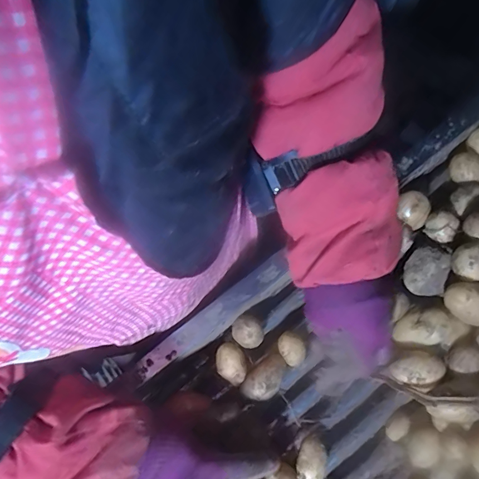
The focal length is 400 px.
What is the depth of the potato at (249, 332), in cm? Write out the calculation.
Edge pixels: (247, 314), (247, 349)
Real span ≈ 3.7 cm
Apparent span = 349 − 314 = 35 px
Depth = focal length × real span / apparent span = 400 × 3.7 / 35 = 42.3 cm
